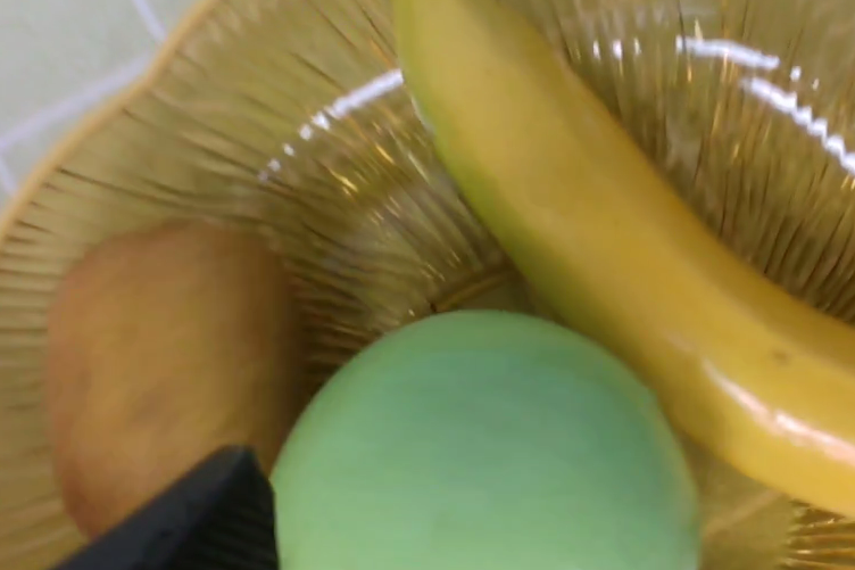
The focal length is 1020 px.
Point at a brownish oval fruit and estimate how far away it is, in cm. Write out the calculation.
Location: (159, 349)
Opposite edges: (44, 405), (300, 331)
Apparent size = √((300 − 44)² + (405 − 331)²) = 266 px
Physical size ≈ 5.2 cm
Distance = focal length × physical size ÷ apparent size = 1020 × 5.2 ÷ 266 = 19.9 cm
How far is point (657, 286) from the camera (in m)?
0.206
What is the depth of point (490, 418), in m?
0.170
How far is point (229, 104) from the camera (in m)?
0.211
